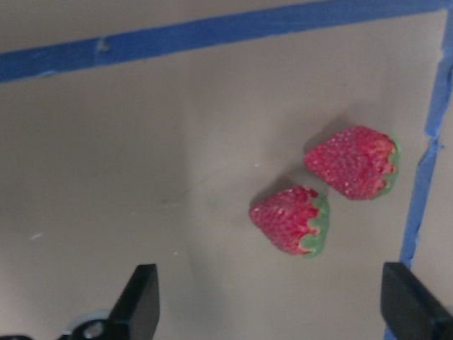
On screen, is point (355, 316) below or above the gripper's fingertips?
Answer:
below
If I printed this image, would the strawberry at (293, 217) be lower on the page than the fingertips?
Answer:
no
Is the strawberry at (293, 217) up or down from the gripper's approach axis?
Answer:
up
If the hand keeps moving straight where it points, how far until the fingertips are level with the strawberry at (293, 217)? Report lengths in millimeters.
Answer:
10
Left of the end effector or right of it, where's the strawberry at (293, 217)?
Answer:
right
